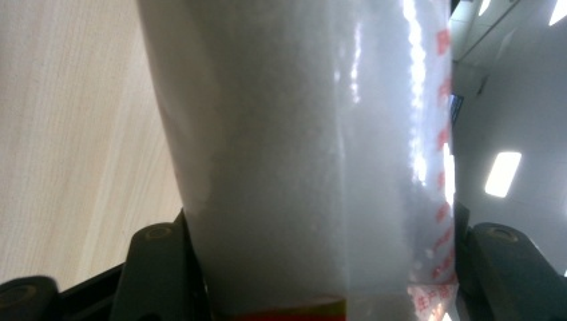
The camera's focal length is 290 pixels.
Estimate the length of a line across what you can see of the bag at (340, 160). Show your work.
True size ≈ 6.5 cm
Opposite edges: (173, 160), (452, 160)
Apparent size = 452 - 173 = 279 px
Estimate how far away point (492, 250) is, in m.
0.064
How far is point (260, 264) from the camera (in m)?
0.064
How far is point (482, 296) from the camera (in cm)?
6.2
